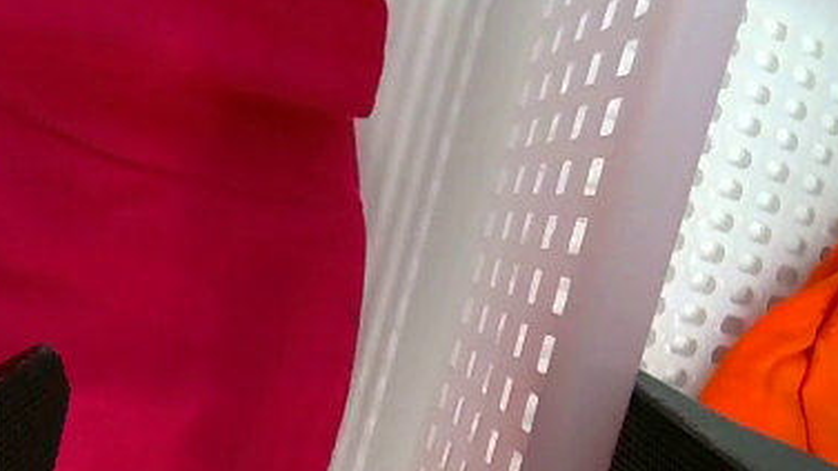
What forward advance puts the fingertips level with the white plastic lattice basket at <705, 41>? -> approximately 1.8 cm
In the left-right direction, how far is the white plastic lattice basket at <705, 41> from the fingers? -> right 5.4 cm
